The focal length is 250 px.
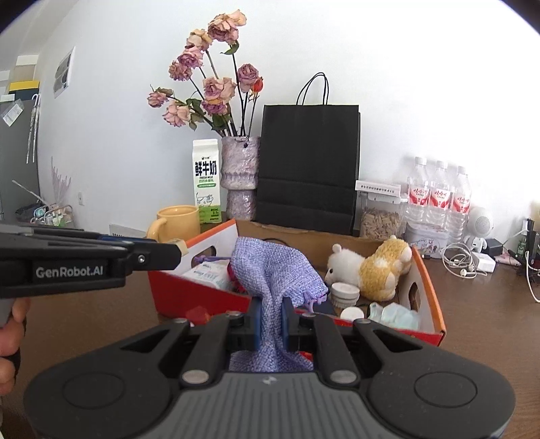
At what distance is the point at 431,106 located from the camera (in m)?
0.49

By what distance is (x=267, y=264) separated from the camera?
166 millimetres

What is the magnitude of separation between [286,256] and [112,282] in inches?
4.40

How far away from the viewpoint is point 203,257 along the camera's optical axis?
0.38 m

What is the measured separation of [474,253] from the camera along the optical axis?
451 mm

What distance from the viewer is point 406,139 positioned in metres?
0.55

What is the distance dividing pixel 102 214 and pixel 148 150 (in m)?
0.59

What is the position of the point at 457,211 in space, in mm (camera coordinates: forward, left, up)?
(509, -478, 82)

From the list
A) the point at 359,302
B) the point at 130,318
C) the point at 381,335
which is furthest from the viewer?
the point at 359,302

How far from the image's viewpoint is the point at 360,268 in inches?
13.40

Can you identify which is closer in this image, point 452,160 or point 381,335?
point 381,335

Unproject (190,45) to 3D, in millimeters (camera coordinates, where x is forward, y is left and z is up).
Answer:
(461, 203, 499)

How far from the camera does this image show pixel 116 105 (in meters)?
0.92

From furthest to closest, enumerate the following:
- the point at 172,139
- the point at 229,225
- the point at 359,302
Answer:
the point at 172,139, the point at 229,225, the point at 359,302

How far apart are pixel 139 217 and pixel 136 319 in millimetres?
912

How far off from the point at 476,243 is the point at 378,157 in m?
0.36

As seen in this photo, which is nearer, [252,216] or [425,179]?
[425,179]

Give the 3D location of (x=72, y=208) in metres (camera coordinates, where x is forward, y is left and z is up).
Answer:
(1.377, 1.429, 0.257)

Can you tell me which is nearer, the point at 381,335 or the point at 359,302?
the point at 381,335

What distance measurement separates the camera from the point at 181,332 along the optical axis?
0.256 ft

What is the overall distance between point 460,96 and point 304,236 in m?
0.60

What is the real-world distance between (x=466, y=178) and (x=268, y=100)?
602 mm

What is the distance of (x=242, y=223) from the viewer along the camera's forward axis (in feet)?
1.52
